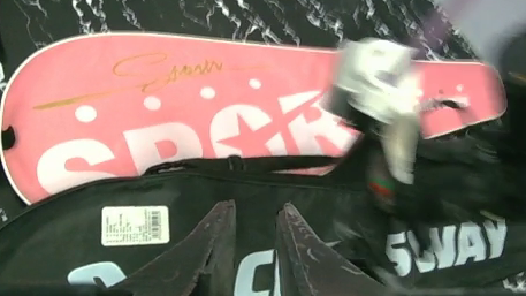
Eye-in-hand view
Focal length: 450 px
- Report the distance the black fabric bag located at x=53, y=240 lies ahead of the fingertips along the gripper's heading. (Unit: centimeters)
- 11.9 centimeters
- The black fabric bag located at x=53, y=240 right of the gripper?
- no
